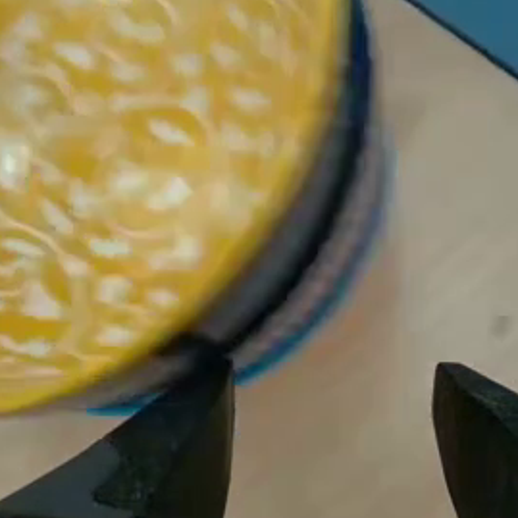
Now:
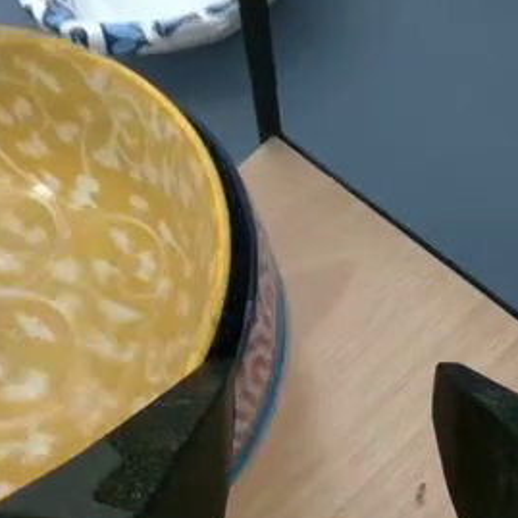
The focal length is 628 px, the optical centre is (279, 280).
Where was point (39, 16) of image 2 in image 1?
out of view
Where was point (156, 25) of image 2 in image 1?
out of view
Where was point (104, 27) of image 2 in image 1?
out of view
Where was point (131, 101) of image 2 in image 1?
out of view
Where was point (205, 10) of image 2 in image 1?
out of view
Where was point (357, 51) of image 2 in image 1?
out of view
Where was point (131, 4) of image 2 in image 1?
out of view
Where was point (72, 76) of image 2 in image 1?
out of view
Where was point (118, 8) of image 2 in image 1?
out of view
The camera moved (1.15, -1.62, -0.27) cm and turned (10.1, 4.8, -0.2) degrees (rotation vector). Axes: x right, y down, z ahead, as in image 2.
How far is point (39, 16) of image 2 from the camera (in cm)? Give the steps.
Same point in image 1: out of view, so can't triangulate
Depth by eye: about 30.9 cm
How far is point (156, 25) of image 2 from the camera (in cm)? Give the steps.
Same point in image 1: out of view, so can't triangulate
Depth by eye: about 29.3 cm
